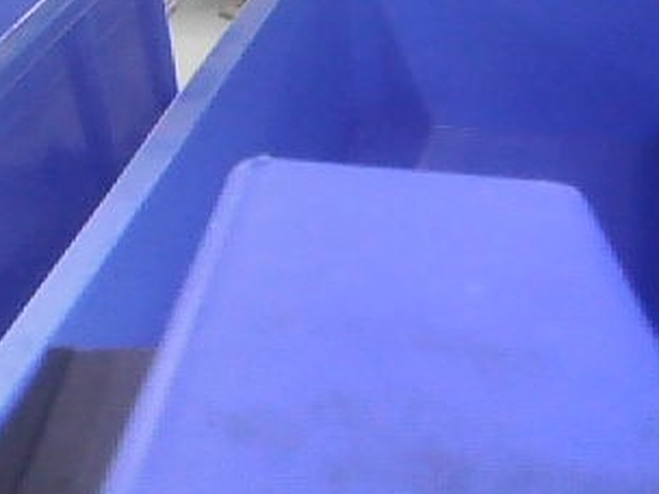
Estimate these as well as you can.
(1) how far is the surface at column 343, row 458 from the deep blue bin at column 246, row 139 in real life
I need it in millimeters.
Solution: 495 mm
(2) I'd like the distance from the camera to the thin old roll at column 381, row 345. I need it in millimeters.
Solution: Not in the image
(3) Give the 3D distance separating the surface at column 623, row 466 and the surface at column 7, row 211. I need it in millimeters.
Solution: 555 mm
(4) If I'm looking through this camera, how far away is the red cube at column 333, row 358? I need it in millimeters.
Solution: Red cube not found
